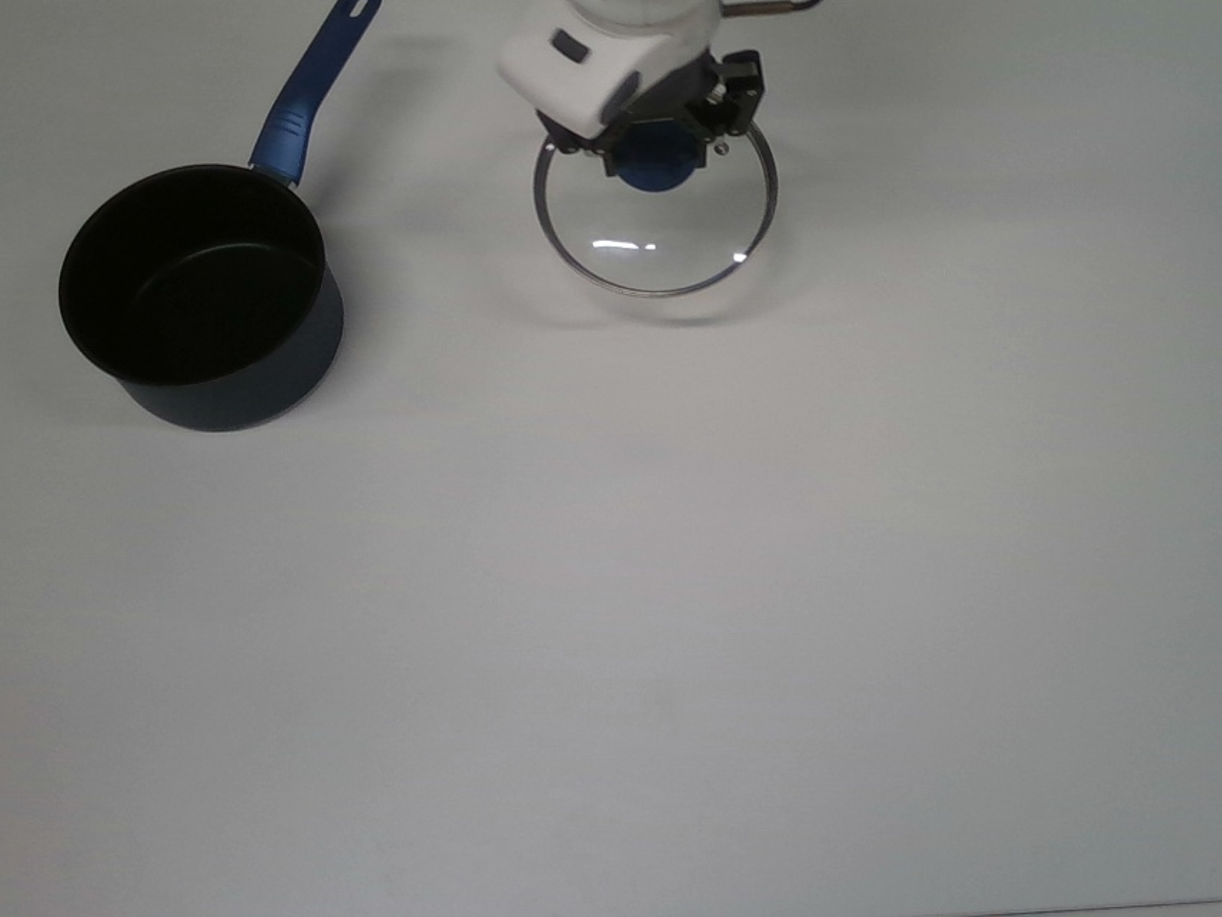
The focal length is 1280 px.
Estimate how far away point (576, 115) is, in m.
0.653
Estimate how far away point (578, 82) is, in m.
0.652
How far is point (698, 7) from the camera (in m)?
0.647
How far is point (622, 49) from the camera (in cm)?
64.9
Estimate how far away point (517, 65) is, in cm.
65.8
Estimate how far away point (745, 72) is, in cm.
77.5
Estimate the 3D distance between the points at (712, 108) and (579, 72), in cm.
18.6
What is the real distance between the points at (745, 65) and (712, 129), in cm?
5.7
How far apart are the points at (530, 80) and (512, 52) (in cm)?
1.8
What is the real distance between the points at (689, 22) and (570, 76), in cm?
6.7
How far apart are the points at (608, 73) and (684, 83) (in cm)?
8.0
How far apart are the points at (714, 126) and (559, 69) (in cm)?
18.8
